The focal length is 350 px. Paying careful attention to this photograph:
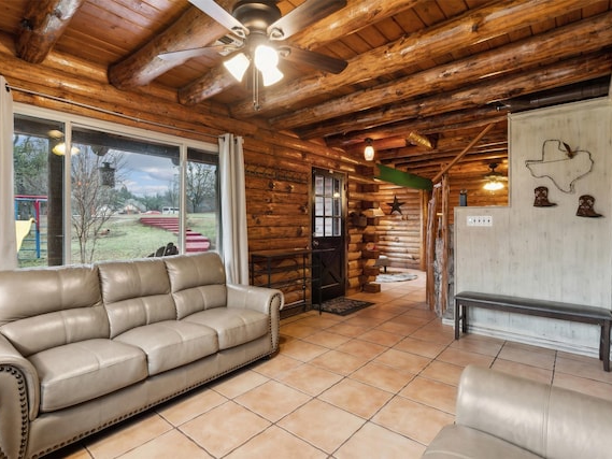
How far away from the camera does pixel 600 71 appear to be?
9.88 feet

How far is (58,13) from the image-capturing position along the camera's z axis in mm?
2128

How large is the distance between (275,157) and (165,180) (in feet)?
5.40

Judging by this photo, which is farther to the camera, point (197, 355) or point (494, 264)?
point (494, 264)

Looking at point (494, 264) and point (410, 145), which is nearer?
point (494, 264)

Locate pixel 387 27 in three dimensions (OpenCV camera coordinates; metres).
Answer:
(0.61, -1.51, 2.62)

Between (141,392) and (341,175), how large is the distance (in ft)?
15.2

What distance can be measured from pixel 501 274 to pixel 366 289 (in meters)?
2.79

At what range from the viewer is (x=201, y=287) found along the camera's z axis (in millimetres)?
3347

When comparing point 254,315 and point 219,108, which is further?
point 219,108

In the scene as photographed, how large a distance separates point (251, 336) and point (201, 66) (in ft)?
8.17

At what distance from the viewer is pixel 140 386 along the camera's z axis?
2233 millimetres

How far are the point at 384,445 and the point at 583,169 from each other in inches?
132

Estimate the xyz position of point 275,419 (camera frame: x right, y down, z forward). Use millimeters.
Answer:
(-201, 1255, 2290)

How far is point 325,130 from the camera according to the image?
4.89 meters

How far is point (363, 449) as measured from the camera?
200 centimetres

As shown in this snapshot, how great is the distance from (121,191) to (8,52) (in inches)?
52.5

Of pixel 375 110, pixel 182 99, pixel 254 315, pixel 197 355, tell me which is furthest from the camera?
pixel 375 110

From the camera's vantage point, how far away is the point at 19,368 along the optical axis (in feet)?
5.65

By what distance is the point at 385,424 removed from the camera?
2257 mm

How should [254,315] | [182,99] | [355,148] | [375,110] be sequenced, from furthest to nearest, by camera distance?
[355,148] → [375,110] → [182,99] → [254,315]

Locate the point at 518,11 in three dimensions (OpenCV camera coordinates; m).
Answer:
(1.34, -1.38, 2.23)

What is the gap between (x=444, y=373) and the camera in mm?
3008
